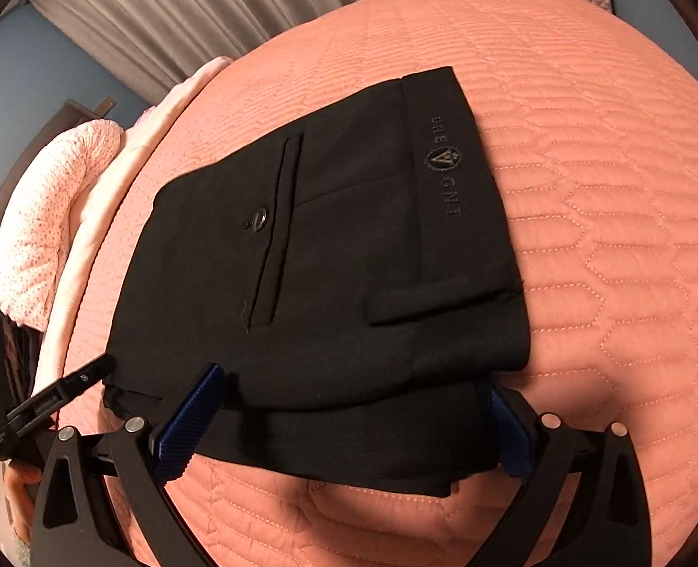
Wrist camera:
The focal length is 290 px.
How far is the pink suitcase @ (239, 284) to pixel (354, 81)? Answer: not visible
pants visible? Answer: yes
